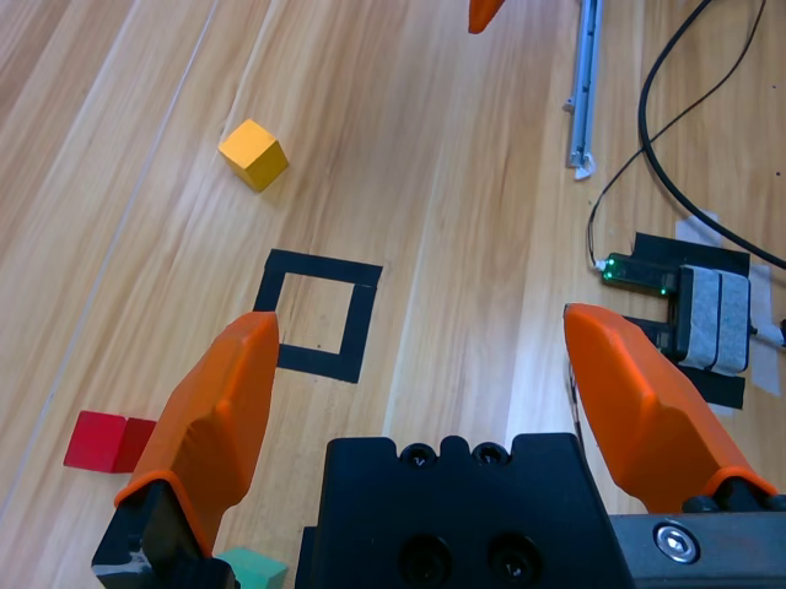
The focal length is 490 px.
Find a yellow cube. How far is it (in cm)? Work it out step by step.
Position in the image: (252, 152)
Edge pixels: (232, 133), (276, 176)
Span in the image = sqrt((276 - 232)**2 + (176 - 133)**2) = 62 px
Actual span ~ 5.2 cm
Distance from the camera = focal length * actual span / span in the image = 490 * 5.2 / 62 = 41.1 cm
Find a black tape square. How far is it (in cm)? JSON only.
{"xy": [342, 367], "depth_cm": 38.9}
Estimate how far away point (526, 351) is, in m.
0.378
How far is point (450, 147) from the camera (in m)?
0.447
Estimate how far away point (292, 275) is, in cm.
42.0
